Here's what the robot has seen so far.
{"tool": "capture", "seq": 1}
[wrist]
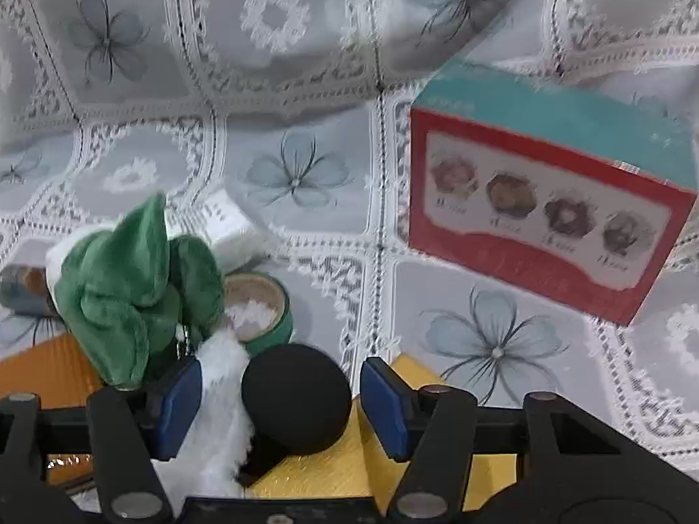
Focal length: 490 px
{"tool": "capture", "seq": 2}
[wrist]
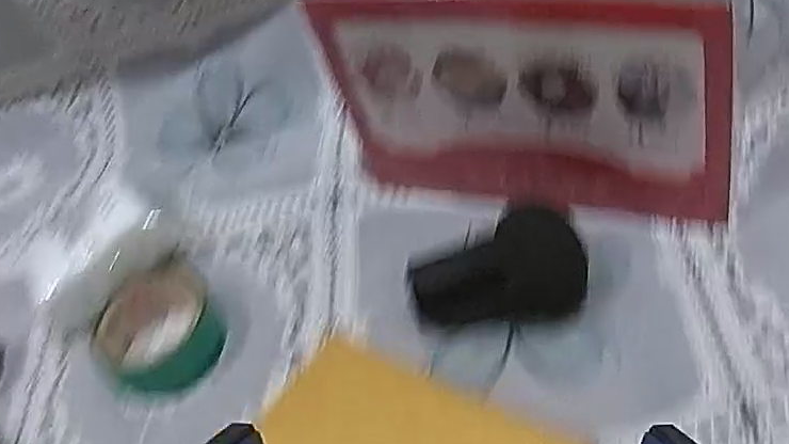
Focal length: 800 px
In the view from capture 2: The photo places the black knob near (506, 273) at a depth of 24.3 cm.
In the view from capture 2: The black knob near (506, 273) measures 3.2 cm across.
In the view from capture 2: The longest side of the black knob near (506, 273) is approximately 5.7 cm.
